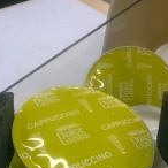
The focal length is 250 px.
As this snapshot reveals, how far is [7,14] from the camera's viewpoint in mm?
440

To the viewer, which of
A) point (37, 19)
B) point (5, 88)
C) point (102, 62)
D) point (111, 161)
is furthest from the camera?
point (37, 19)

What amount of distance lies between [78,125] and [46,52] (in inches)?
11.95

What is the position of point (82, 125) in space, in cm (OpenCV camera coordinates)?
(-0.1, 1.5, 8.7)

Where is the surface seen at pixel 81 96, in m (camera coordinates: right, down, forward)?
(-0.001, 0.005, 0.097)

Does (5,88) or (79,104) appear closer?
(79,104)

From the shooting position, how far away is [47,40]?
0.401 metres

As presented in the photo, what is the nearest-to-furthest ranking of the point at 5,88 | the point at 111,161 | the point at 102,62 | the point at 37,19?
the point at 111,161 < the point at 102,62 < the point at 5,88 < the point at 37,19

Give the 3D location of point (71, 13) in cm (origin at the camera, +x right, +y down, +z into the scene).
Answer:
(-2.4, -13.3, 47.5)

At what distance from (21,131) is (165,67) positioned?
0.092 m

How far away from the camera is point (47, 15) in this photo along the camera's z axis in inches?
18.02

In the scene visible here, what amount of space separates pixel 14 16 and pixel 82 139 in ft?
1.316

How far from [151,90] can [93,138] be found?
0.067 meters

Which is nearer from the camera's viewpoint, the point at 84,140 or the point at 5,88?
the point at 84,140

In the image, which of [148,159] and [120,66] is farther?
[120,66]

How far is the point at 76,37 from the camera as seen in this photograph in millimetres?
421

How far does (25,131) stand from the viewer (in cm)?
8.3

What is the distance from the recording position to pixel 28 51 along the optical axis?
1.226 feet

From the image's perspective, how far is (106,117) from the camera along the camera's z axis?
92 mm

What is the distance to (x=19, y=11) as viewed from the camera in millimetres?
454

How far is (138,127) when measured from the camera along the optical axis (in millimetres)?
92

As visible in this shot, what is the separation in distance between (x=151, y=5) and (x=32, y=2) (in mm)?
368

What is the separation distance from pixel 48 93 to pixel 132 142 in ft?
0.115
